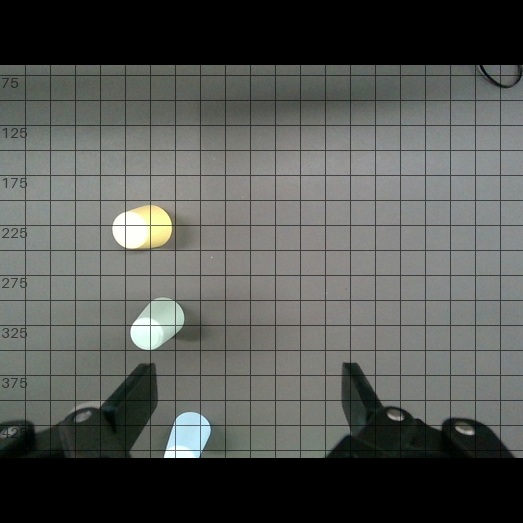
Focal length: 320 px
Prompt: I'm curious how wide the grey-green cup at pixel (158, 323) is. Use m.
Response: The grey-green cup at pixel (158, 323): about 0.065m.

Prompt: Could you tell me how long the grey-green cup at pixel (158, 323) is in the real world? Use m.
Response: My estimate is 0.106m.

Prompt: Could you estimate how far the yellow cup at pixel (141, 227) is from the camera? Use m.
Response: Approximately 0.481m.

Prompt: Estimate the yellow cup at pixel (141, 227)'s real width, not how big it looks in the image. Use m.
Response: Around 0.104m across.

